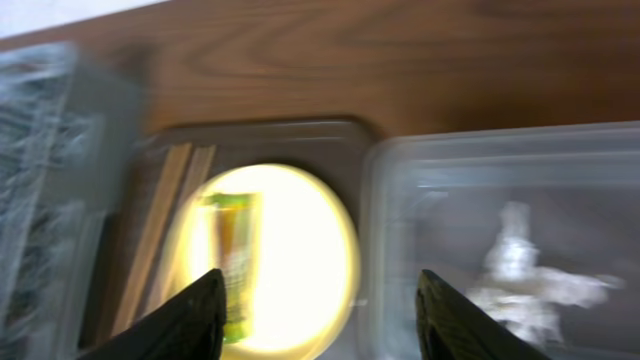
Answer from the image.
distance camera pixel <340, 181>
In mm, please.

roughly 304 millimetres

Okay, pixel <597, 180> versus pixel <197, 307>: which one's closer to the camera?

pixel <197, 307>

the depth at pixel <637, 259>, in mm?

roughly 221 millimetres

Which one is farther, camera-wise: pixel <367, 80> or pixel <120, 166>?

pixel <120, 166>

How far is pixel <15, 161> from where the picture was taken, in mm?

roughly 332 millimetres

